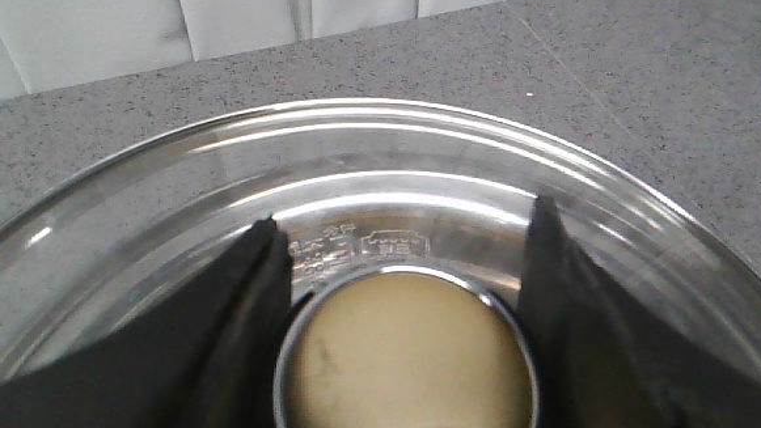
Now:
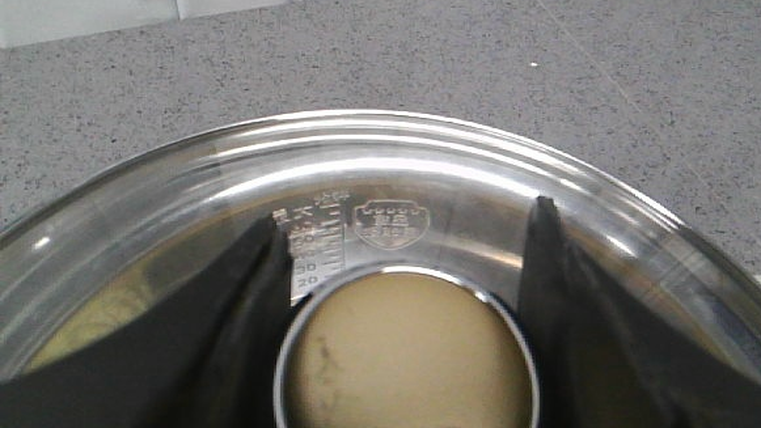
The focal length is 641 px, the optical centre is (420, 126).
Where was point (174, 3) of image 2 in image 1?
[189, 47]
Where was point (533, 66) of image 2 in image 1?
[529, 95]
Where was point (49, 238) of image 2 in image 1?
moved
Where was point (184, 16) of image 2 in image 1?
[197, 58]
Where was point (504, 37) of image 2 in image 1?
[501, 68]
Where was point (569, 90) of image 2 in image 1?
[564, 118]
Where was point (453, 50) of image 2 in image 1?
[453, 82]
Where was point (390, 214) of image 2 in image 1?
[394, 242]
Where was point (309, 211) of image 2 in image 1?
[319, 243]
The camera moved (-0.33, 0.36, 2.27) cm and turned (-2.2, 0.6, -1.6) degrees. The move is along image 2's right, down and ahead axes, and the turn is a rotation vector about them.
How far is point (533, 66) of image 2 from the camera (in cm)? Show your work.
Same point in image 1: (529, 95)
Lens distortion: small
Corrected for the turn = (529, 95) rotated by (2.2, -0.6, 1.6) degrees = (524, 73)
Parallax in x = 524 - 533 = -9 px, too small to triangulate
Estimated depth: about 46.4 cm
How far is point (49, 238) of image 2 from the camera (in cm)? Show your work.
Same point in image 1: it moved, so can't triangulate
Estimated depth: about 17.6 cm
